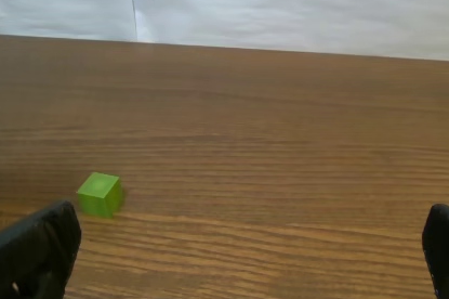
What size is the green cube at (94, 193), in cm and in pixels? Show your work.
True size ≈ 3.7 cm
Edge pixels: (78, 190), (122, 199)
Size in the image = √((122 − 78)² + (199 − 190)²) = 45 px
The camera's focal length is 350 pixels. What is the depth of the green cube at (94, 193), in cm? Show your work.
Depth = focal length × true size / size in the image = 350 × 3.7 / 45 = 28.8 cm
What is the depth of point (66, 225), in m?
0.093
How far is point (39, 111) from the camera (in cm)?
44.3
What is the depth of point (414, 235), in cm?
30.7
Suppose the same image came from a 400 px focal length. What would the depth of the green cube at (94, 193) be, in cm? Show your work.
Depth = focal length × true size / size in the image = 400 × 3.7 / 45 = 32.9 cm
